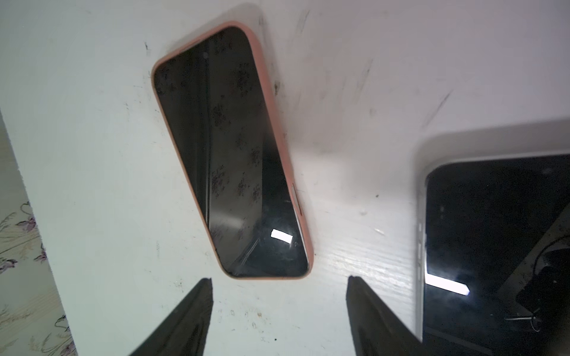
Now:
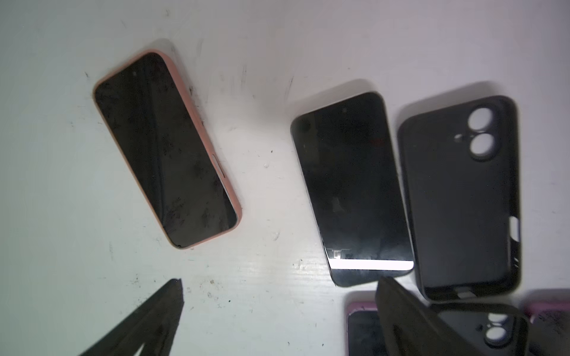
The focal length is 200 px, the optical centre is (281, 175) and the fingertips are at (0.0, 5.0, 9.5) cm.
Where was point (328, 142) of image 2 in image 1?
[486, 215]
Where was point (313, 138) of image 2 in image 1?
[462, 202]
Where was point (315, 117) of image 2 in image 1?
[478, 173]
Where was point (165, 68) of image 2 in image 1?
[248, 50]
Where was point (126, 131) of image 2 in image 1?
[181, 124]
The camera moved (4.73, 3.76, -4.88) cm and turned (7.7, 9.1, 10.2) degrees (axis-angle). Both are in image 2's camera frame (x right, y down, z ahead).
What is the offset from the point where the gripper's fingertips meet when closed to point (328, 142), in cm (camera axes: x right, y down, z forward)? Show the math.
Match in image 1: (486, 215)
Lens distortion: small
With the camera's turn undone = (486, 215) rotated by (-7.7, -9.1, -10.2) degrees = (439, 206)
Parallax in x = 439 - 328 = 111 px
Pixels from centre = 439 - 281 = 158 px
Depth = (focal length * move right - pixels from centre * move ahead) / parallax = (200 * 4.73 - 158 * (-4.88)) / 111 = (946 - (-771.04)) / 111 = 1717.04 / 111 = 15.5 cm
Right of the camera: about 3.7 cm
Down from the camera: about -2.4 cm
Offset = (right, down, depth) - fingertips = (3.7, -2.4, 15.5) - (0.0, 5.0, 9.5) = (3.7, -7.4, 6.0) cm
Between the fingers? no
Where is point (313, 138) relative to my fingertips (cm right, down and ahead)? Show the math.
Match in image 1: (462, 202)
Lens distortion: small
With the camera's turn undone = (462, 202) rotated by (-7.7, -9.1, -10.2) degrees = (417, 198)
Parallax in x = 417 - 313 = 104 px
Pixels from centre = 417 - 281 = 136 px
Depth = (focal length * move right - pixels from centre * move ahead) / parallax = (200 * 4.73 - 136 * (-4.88)) / 104 = (946 - (-663.68)) / 104 = 1609.68 / 104 = 15.5 cm
Right of the camera: about 2.5 cm
Down from the camera: about -2.7 cm
Offset = (right, down, depth) - fingertips = (2.5, -2.7, 15.5) - (0.0, 5.0, 9.5) = (2.5, -7.7, 6.0) cm
Between the fingers? no
